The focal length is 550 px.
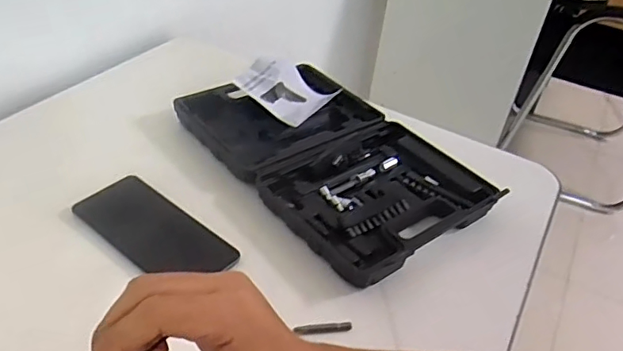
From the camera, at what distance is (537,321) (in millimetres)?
1393

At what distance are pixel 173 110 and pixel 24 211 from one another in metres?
0.222

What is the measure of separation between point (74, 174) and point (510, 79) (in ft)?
3.674

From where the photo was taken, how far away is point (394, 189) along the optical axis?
59.0 cm

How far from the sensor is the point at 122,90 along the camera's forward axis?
69.2 cm

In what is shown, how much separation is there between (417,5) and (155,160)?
96.8 centimetres

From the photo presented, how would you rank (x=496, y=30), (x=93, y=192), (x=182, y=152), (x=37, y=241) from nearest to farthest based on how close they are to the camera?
1. (x=37, y=241)
2. (x=93, y=192)
3. (x=182, y=152)
4. (x=496, y=30)

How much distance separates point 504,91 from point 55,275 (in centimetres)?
120.2

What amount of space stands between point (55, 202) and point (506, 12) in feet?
3.636

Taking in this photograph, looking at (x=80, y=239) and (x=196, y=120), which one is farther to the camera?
(x=196, y=120)

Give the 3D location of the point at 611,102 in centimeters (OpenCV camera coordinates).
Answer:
(96.9, -23.4, 177.5)

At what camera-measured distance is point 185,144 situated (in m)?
0.645

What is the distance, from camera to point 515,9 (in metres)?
1.272

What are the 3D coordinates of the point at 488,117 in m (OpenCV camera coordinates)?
(0.466, -0.153, 1.445)

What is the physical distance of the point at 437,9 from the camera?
4.465 ft

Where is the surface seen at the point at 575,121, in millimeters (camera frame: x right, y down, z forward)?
(986, -203, 2056)

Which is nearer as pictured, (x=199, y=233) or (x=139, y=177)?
(x=199, y=233)

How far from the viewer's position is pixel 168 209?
548mm

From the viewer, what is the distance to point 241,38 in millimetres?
1420

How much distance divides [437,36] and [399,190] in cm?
92.1

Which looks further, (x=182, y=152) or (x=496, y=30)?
(x=496, y=30)

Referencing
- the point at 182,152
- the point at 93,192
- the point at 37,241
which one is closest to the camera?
the point at 37,241

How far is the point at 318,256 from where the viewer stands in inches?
20.59
